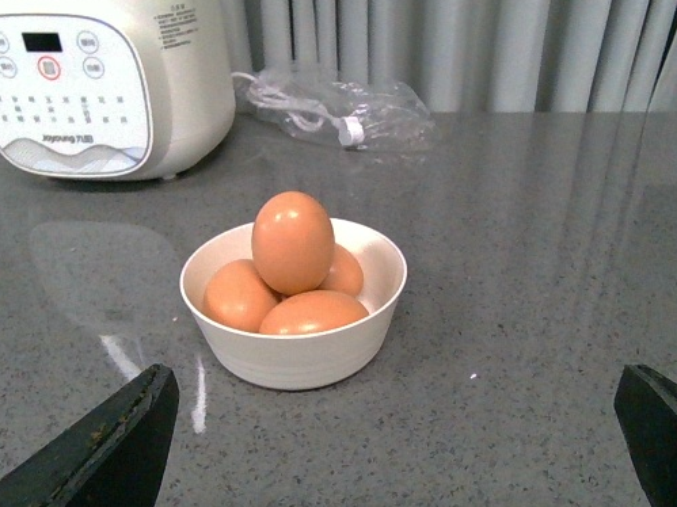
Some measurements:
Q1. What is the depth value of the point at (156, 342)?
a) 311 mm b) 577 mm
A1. a) 311 mm

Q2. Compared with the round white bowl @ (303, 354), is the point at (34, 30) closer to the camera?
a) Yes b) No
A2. b) No

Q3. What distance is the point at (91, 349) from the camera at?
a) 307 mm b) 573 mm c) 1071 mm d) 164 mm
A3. a) 307 mm

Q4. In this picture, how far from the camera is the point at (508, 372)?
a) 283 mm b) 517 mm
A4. a) 283 mm

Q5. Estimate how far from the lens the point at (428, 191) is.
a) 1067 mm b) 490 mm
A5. b) 490 mm

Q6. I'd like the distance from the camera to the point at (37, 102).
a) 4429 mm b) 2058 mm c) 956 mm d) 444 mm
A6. d) 444 mm

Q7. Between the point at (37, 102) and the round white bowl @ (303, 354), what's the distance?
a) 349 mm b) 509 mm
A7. a) 349 mm

